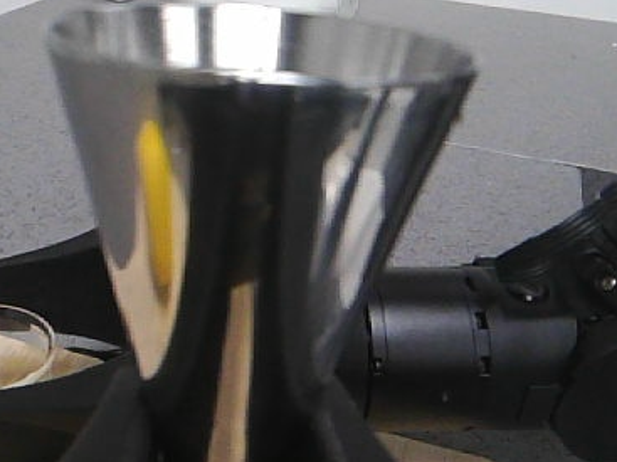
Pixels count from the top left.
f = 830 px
Quick one: the point at [105, 373] or the point at [111, 419], which is farther out from the camera? point at [105, 373]
Quick one: the point at [424, 313] or the point at [315, 215], which is farther out from the camera? point at [424, 313]
Quick one: the point at [434, 145] or the point at [81, 0], which is farther out from the camera? point at [81, 0]
What's the distance to the point at [355, 303] from the camera position (inches)? 3.7
The point at [434, 145] and the point at [111, 419]: distance (inches)? 1.8
